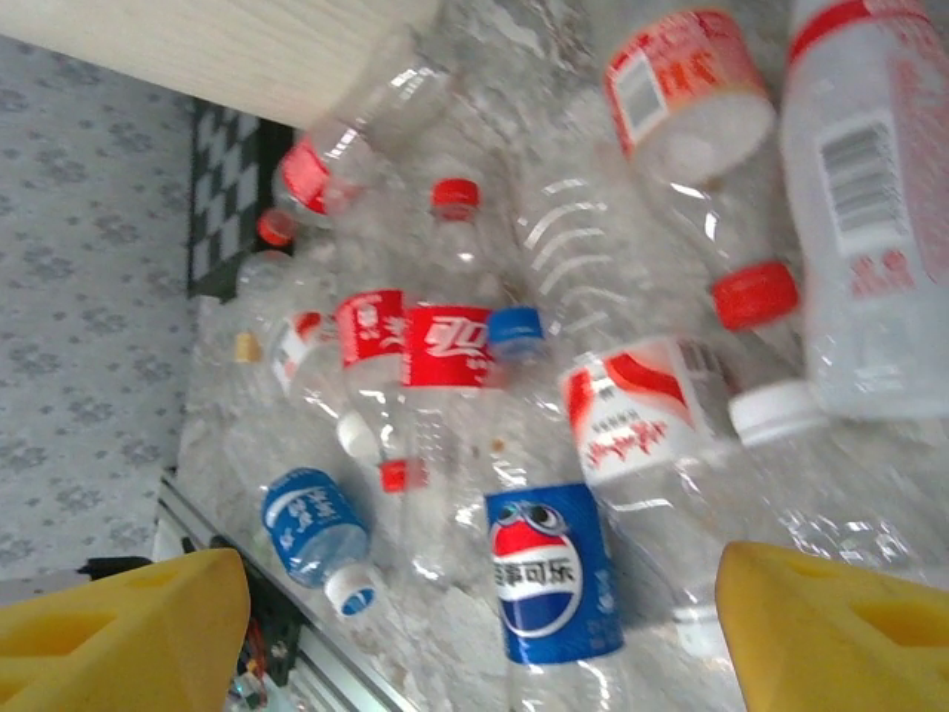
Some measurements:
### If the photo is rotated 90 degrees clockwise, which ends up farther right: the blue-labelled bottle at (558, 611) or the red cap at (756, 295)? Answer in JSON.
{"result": "the red cap"}

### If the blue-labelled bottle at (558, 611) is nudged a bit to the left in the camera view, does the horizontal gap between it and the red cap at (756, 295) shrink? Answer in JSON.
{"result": "no"}

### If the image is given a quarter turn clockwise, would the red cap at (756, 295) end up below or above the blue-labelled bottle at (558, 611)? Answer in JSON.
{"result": "below"}

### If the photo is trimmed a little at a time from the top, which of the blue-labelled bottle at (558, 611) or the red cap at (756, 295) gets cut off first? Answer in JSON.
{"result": "the red cap"}

